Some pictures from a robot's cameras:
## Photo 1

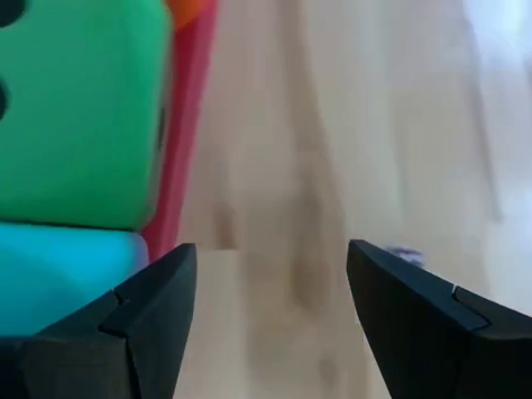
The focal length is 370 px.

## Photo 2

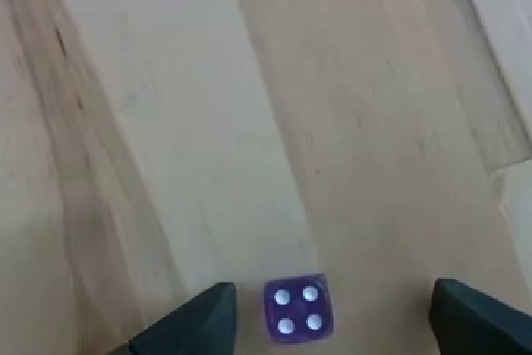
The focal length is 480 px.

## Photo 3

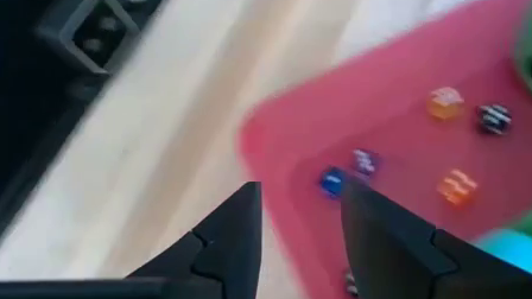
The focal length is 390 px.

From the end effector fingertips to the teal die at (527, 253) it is 0.077 m.
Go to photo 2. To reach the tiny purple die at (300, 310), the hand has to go left.
